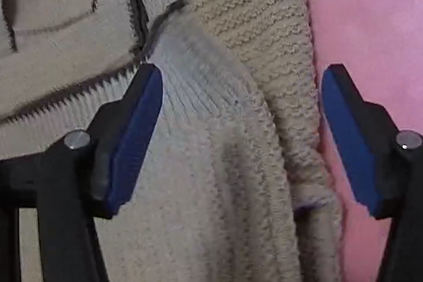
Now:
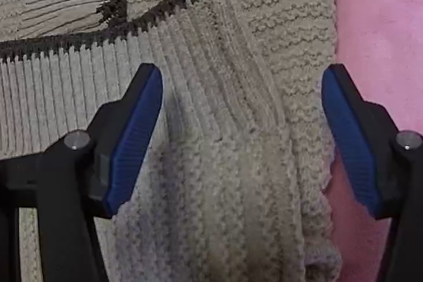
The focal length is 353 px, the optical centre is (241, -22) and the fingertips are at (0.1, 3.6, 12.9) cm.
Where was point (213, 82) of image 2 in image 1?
[201, 75]
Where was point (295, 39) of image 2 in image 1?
[275, 38]
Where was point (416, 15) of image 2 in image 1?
out of view
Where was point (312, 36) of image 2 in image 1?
[287, 32]
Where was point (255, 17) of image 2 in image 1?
[246, 29]
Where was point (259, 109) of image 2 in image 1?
[235, 85]
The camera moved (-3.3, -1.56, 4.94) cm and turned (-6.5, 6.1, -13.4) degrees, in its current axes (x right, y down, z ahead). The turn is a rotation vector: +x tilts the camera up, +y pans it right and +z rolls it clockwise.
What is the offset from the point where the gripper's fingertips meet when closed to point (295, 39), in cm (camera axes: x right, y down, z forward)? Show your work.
Match in image 1: (275, 38)
Lens distortion: small
With the camera's turn undone = (275, 38) rotated by (6.5, -6.1, 13.4) degrees = (227, -1)
Parallax in x = 227 − 295 = -68 px
Pixels from centre = 227 − 241 = -14 px
Depth = (focal length × move right − pixels from centre × move ahead) / parallax = (353 × (-3.3) − (-14) × 4.94) / (-68) = (-1164.9 − (-69.16)) / (-68) = -1095.74 / (-68) = 16.1 cm
Right of the camera = (x − centre x) × depth / focal length = (295 − 241) × 16.1 / 353 = 2.5 cm
Down from the camera = (y − centre y) × depth / focal length = (39 − (-22)) × 16.1 / 353 = 2.8 cm
Offset = (right, down, depth) − fingertips = (2.5, 2.8, 16.1) − (0.1, 3.6, 12.9) = (2.4, -0.8, 3.2) cm
Between the fingers? no
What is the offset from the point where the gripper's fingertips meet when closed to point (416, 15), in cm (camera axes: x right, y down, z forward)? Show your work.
Match in image 1: out of view, so can't triangulate
Depth ≈ 16.6 cm
Right of the camera ≈ 9.0 cm
Down from the camera ≈ 1.9 cm
Offset = (right, down, depth) − fingertips = (9.0, 1.9, 16.6) − (0.1, 3.6, 12.9) = (8.9, -1.7, 3.7) cm
Between the fingers? no
